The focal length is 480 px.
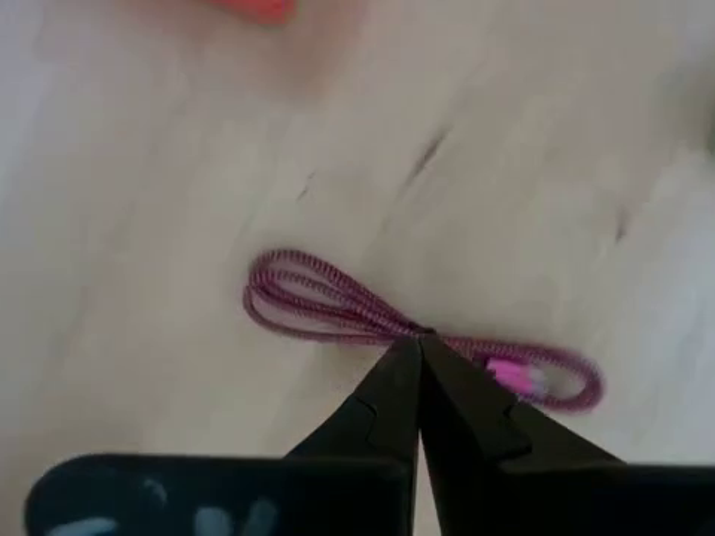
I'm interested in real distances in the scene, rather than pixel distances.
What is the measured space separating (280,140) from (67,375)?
0.436 ft

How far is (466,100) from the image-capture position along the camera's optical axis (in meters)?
0.201

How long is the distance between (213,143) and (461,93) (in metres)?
0.104

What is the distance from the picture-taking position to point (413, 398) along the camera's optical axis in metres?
0.074

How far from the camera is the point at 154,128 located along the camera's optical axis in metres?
0.194

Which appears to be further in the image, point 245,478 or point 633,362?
point 633,362

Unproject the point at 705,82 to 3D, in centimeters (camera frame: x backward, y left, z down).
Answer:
(-20.7, -15.0, -8.0)

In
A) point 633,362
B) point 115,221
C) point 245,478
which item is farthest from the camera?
point 633,362

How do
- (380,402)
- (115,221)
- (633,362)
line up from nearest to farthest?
(380,402) → (115,221) → (633,362)

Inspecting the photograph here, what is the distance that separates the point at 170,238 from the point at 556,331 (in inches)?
6.71

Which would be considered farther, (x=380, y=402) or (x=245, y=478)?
(x=380, y=402)

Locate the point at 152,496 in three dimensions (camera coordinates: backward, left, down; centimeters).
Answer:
(-3.6, 1.5, 1.7)

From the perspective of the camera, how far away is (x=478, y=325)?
21.0 centimetres

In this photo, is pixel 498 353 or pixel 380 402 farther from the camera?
pixel 498 353

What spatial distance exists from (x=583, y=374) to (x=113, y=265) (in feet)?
0.682

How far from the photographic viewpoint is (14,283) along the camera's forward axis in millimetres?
196

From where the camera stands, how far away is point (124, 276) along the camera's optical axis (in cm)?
19.9

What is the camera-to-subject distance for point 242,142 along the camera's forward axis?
197 millimetres

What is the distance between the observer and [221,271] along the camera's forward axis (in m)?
0.201

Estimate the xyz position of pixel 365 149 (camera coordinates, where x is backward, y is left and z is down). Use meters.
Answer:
(-0.200, -0.003, -0.049)

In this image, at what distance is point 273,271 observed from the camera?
0.655ft

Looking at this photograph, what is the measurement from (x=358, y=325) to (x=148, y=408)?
97 mm

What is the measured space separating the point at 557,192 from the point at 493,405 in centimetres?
16.1
